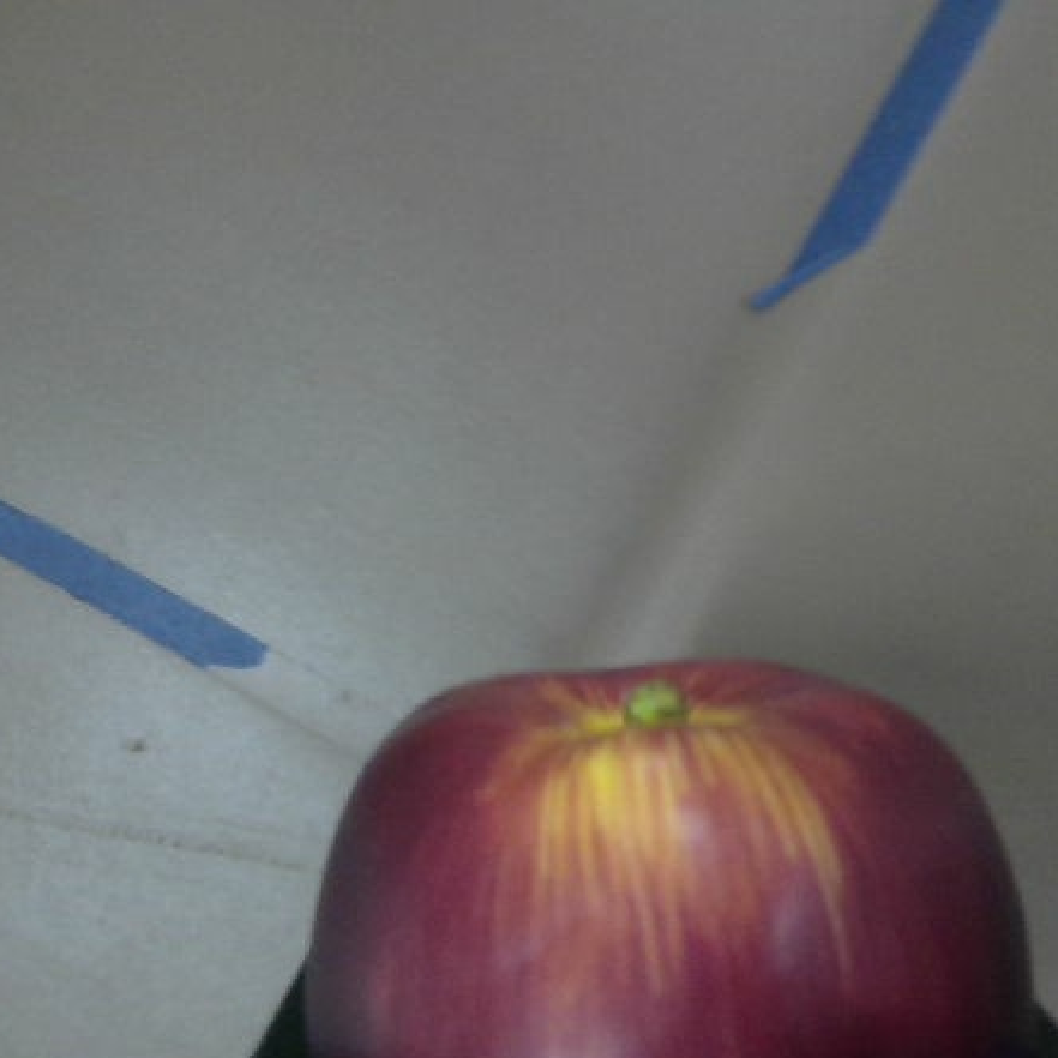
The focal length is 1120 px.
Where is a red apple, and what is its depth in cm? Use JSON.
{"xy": [663, 905], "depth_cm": 11.7}
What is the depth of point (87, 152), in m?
0.210
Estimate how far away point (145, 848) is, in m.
0.213
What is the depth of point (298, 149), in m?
0.204
